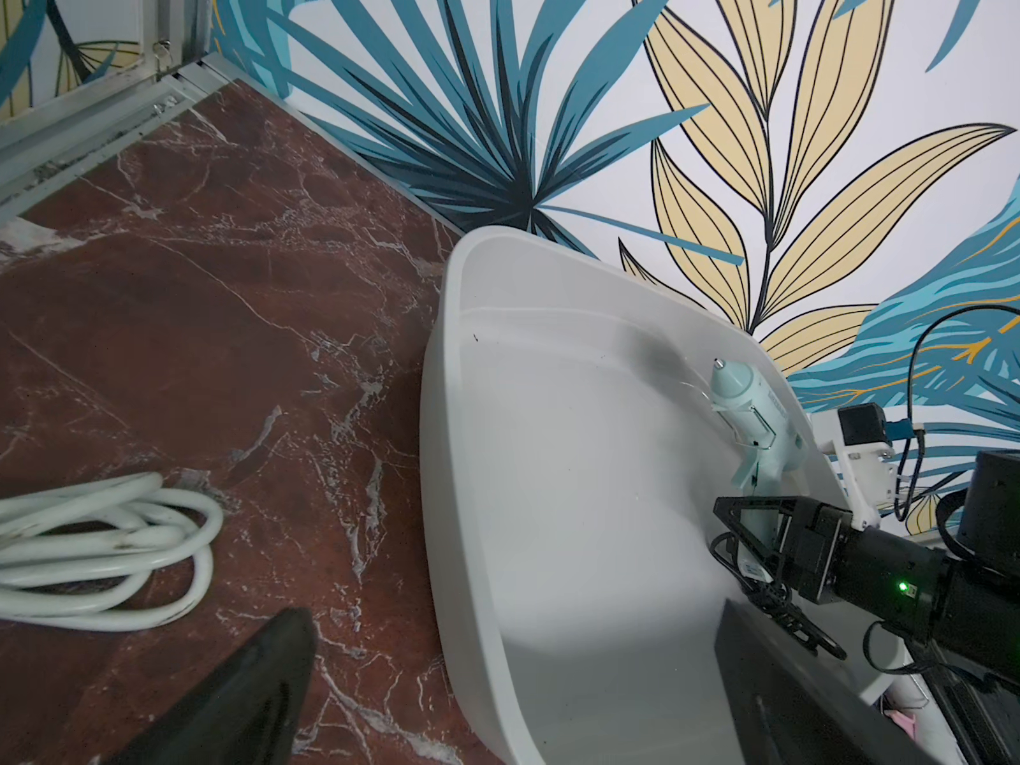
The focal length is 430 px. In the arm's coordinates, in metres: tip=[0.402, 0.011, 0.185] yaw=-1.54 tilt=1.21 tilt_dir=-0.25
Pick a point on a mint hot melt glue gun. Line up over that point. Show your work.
Mint hot melt glue gun: pixel (754, 414)
Where the gripper would land: (305, 678)
Offset right in the picture: about 0.312 m
Offset up in the picture: about 0.197 m
Picture right, in the arm's axes = (cos(yaw), sin(yaw)) = (cos(-1.54), sin(-1.54)) = (0.031, -1.000)
Picture up, in the arm's axes = (-sin(yaw), cos(yaw)) = (1.000, 0.031)
Move = offset right * picture right + offset up * picture up = 0.312 * (0.031, -1.000) + 0.197 * (1.000, 0.031) = (0.207, -0.306) m
New position = tip + move = (0.402, 0.011) + (0.207, -0.306) = (0.609, -0.295) m
Length of the move = sqrt(0.207^2 + (-0.306)^2) = 0.369 m
Lined up already (within 0.02 m)? 0.369 >= 0.02, so no
